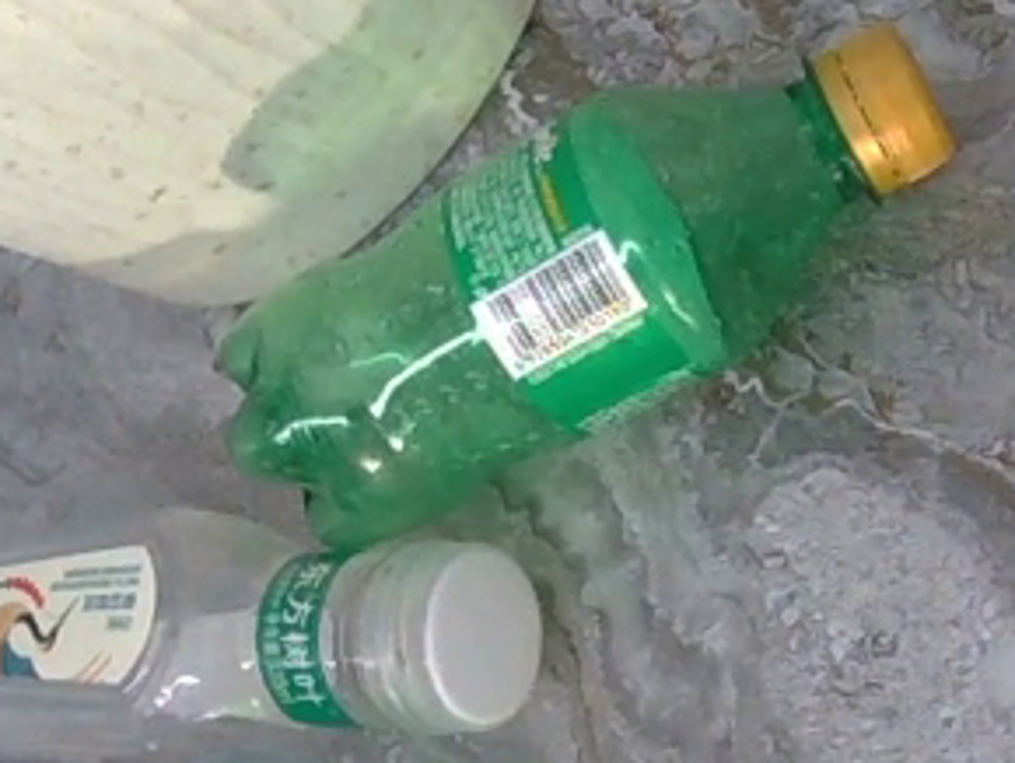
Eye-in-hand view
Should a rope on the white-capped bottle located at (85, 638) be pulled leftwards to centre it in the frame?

no

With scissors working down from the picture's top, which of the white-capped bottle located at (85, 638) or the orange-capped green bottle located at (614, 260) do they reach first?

the orange-capped green bottle

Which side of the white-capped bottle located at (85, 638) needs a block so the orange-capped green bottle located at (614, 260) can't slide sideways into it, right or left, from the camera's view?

right

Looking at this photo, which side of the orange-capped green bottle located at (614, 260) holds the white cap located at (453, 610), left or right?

left

